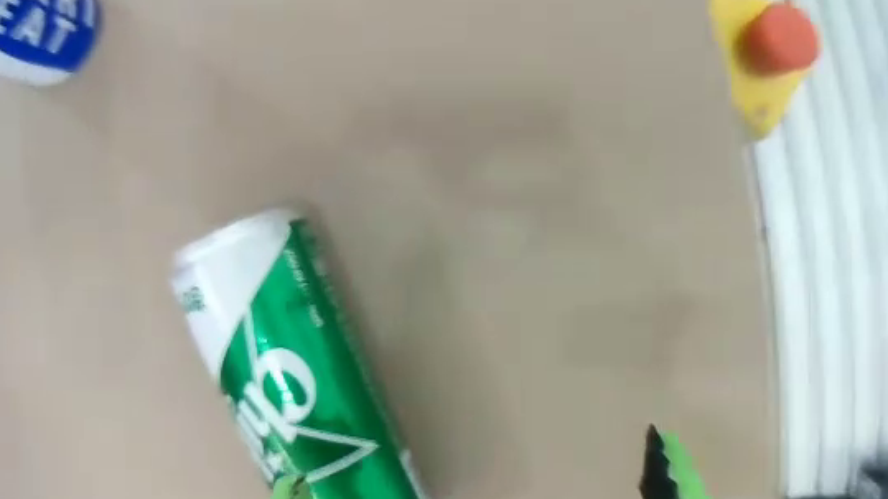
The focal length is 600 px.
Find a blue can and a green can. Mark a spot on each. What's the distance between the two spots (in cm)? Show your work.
Blue can: at (5, 17), depth ≈ 15.5 cm
Green can: at (308, 404), depth ≈ 18.2 cm
Gap in the image plane ≈ 17.9 cm
Depth gap = 18.2 - 15.5 = 2.7 cm
Distance = sqrt(gap in the image plane^2 + depth gap^2) = sqrt(17.9^2 + 2.7^2) = 18.1 cm
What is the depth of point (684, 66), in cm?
21.0
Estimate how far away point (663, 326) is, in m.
0.225
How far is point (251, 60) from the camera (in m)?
0.216
